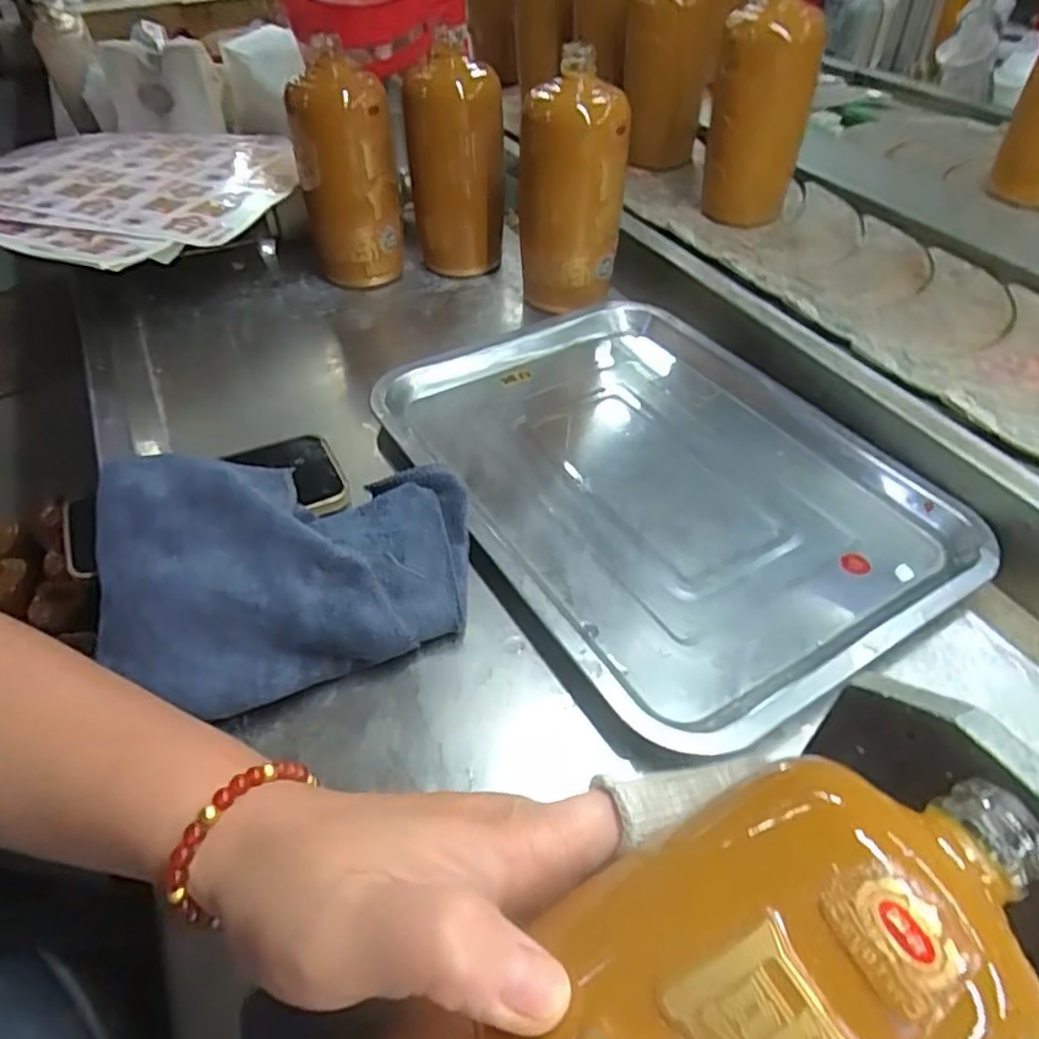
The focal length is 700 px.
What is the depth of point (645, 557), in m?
0.439
